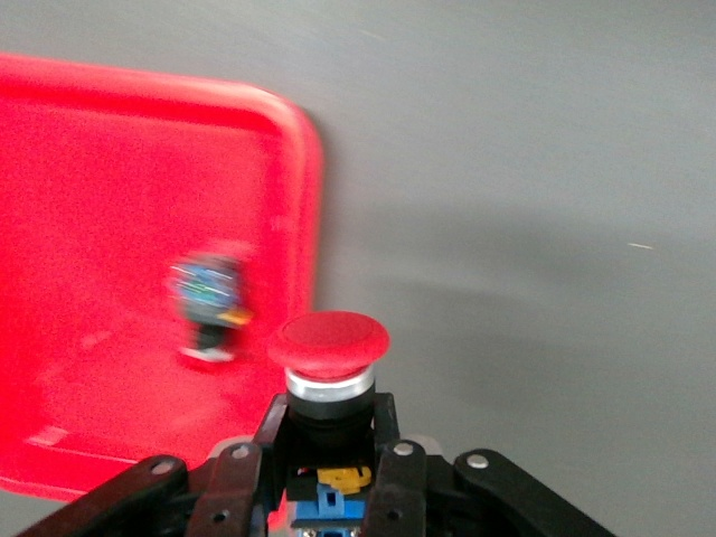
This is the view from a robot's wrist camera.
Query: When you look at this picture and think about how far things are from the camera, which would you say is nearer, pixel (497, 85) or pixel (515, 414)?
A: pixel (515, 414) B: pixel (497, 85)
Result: B
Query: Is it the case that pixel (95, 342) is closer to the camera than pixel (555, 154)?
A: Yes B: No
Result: B
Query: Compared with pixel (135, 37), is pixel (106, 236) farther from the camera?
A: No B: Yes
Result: B
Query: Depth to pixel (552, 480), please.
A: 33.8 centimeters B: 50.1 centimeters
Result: A
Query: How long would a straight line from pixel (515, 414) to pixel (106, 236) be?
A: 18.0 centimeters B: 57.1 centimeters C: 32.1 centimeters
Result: C
